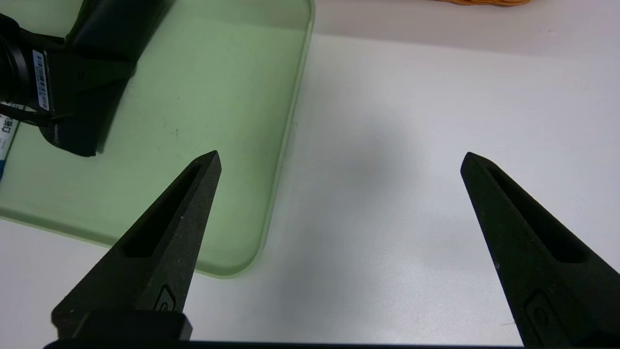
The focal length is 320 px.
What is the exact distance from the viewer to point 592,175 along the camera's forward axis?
23.4cm

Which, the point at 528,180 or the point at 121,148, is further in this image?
the point at 121,148

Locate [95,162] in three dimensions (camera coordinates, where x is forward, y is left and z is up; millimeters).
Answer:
(303, 211, 14)

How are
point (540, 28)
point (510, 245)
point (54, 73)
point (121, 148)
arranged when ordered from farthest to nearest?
point (121, 148)
point (540, 28)
point (54, 73)
point (510, 245)

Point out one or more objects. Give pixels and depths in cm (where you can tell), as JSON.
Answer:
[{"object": "orange basket", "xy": [479, 2]}, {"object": "black pouch", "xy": [116, 24], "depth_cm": 27.1}, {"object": "white barcode sticker", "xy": [40, 80], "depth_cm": 22.9}, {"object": "green tray", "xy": [285, 121], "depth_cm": 27.7}, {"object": "white table", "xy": [411, 145], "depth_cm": 25.9}]

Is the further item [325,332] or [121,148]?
[121,148]

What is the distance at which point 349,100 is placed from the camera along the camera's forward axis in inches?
10.73

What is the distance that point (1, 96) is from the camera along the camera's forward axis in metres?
0.224

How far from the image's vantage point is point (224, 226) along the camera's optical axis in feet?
0.899

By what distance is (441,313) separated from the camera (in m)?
0.239

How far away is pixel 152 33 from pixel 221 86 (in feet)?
0.320

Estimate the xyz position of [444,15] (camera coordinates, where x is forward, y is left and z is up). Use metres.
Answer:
(0.269, -0.114, 0.139)

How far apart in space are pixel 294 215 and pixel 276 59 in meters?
0.142

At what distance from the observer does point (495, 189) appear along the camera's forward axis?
95 mm

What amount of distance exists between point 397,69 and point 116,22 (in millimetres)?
248

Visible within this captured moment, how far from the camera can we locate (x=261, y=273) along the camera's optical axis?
265mm

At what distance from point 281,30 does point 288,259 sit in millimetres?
206

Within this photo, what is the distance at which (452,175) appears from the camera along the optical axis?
25.1 centimetres
